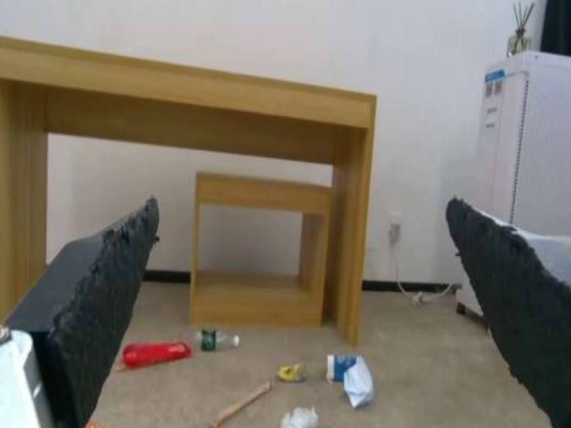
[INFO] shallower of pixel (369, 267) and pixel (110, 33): pixel (110, 33)
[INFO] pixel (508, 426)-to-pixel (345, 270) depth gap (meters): 0.44
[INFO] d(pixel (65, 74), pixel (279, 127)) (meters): 0.87
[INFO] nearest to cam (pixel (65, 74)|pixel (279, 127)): pixel (65, 74)
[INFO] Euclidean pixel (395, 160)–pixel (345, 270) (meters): 0.83
